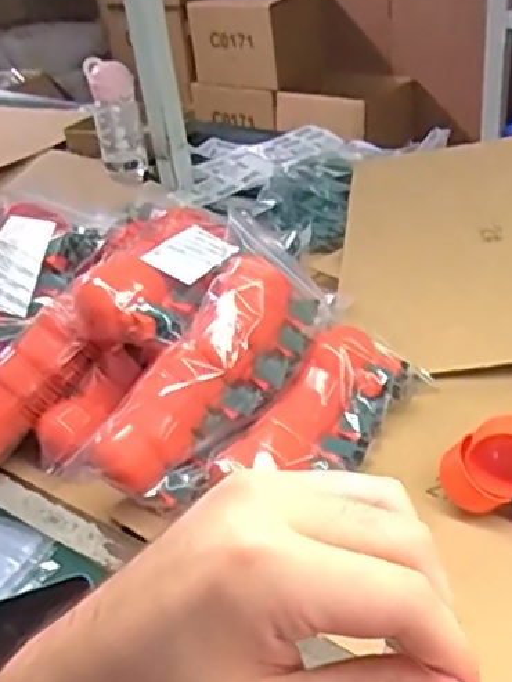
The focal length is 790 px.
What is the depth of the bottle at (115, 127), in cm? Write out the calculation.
Endpoints: (105, 60), (130, 183)
Actual span ≈ 21.2 cm
Span in the image = √((130 - 105)² + (183 - 60)²) = 126 px
Distance = focal length × actual span / span in the image = 790 × 21.2 / 126 = 132.9 cm
